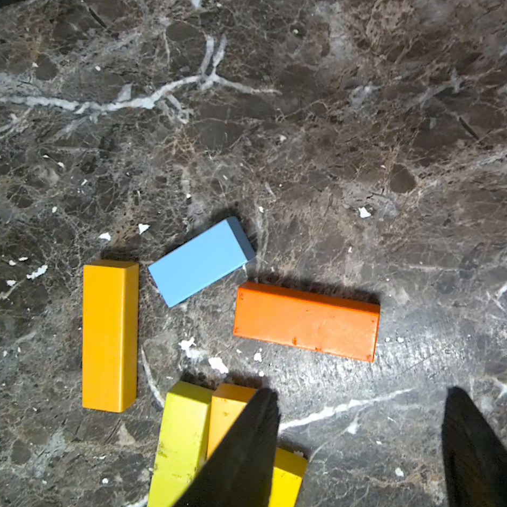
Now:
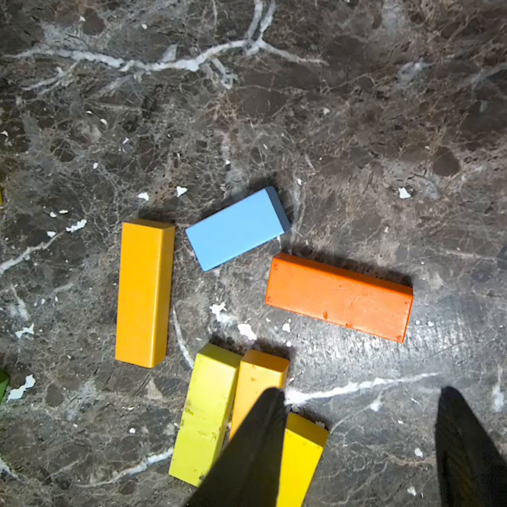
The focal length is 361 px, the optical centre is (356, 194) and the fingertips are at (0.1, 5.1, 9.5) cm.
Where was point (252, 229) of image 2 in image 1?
[216, 261]
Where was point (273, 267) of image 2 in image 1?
[239, 297]
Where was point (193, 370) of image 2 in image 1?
[164, 410]
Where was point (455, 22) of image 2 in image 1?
[399, 45]
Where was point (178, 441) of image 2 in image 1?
[153, 487]
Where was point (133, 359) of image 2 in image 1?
[102, 405]
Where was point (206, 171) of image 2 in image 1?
[167, 206]
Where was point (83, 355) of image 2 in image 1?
[50, 406]
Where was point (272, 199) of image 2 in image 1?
[234, 229]
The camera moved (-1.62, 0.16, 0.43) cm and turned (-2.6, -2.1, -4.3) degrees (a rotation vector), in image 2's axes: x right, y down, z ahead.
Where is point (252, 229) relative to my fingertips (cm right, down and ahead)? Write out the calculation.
In image 1: (216, 261)
Lens distortion: small
Corrected for the turn = (216, 261) rotated by (2.6, 2.1, 4.3) degrees = (228, 233)
Parallax in x = 228 − 252 = -24 px
Pixels from centre = 228 − 356 = -128 px
Depth = (focal length × move right − pixels from centre × move ahead) ÷ parallax = (361 × (-1.62) − (-128) × 0.43) ÷ (-24) = (-584.82 − (-55.04)) ÷ (-24) = -529.78 ÷ (-24) = 22.1 cm
Right of the camera = (x − centre x) × depth ÷ focal length = (252 − 356) × 22.1 ÷ 361 = -6.4 cm
Down from the camera = (y − centre y) × depth ÷ focal length = (229 − 194) × 22.1 ÷ 361 = 2.1 cm
Offset = (right, down, depth) − fingertips = (-6.4, 2.1, 22.1) − (0.1, 5.1, 9.5) = (-6.5, -3.0, 12.6) cm
Between the fingers? no
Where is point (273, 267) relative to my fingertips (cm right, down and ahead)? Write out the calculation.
In image 1: (239, 297)
Lens distortion: small
Corrected for the turn = (239, 297) rotated by (2.6, 2.1, 4.3) degrees = (248, 270)
Parallax in x = 248 − 273 = -25 px
Pixels from centre = 248 − 356 = -108 px
Depth = (focal length × move right − pixels from centre × move ahead) ÷ parallax = (361 × (-1.62) − (-108) × 0.43) ÷ (-25) = (-584.82 − (-46.44)) ÷ (-25) = -538.38 ÷ (-25) = 21.5 cm
Right of the camera ≈ -5.0 cm
Down from the camera ≈ 4.1 cm
Offset = (right, down, depth) − fingertips = (-5.0, 4.1, 21.5) − (0.1, 5.1, 9.5) = (-5.1, -1.0, 12.0) cm
Between the fingers? no
